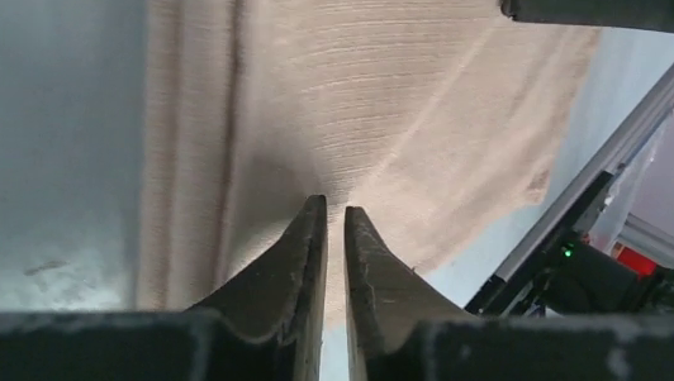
point (487, 203) depth estimate: 10.7 inches
point (202, 190) distance to camera: 4.8 inches
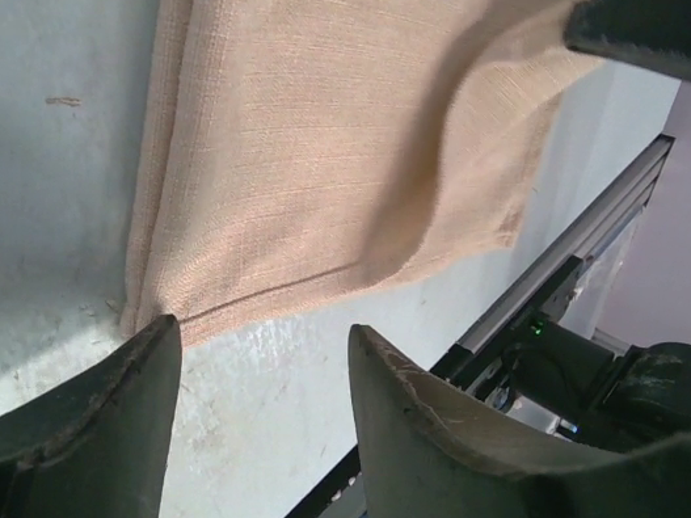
point (230, 39) depth estimate: 5.2 inches
point (636, 83) distance to camera: 17.4 inches
